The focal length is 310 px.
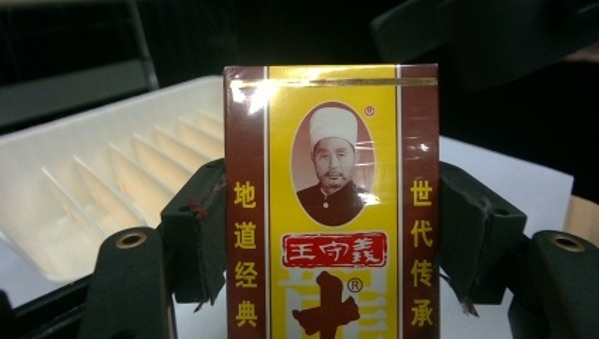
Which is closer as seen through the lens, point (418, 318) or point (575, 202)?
point (418, 318)

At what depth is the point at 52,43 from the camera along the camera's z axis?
4.928ft

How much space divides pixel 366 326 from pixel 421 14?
134mm

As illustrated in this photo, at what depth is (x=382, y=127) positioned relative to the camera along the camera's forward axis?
7.8cm

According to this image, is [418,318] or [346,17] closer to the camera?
[418,318]

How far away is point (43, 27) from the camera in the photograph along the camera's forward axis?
1.452 m

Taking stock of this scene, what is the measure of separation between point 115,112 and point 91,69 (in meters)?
1.530

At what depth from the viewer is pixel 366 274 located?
0.078m

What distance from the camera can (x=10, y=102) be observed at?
131.5 cm

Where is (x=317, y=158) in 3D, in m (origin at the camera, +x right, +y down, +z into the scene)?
(0.004, -0.003, 0.078)

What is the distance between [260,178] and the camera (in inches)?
3.08

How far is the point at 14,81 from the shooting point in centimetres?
145.9

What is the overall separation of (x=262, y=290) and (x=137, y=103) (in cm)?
29.0

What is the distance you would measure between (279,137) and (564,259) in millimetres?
63

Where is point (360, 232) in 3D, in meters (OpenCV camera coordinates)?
(0.016, 0.016, 0.078)

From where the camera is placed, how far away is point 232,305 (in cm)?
7.9

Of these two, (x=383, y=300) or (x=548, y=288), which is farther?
(x=383, y=300)
